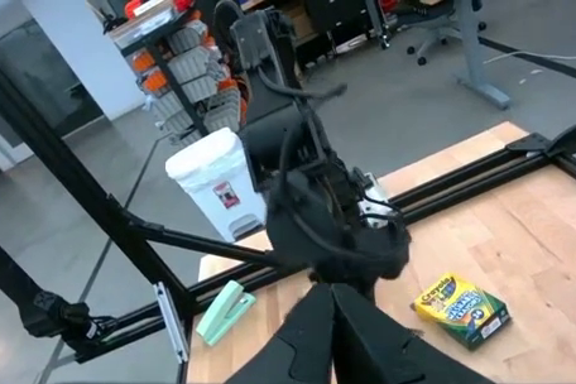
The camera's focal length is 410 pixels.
Q1. What's the actual width across the yellow-green crayon box? Tell me briefly.
A1. Around 10.2 cm, I'd say.

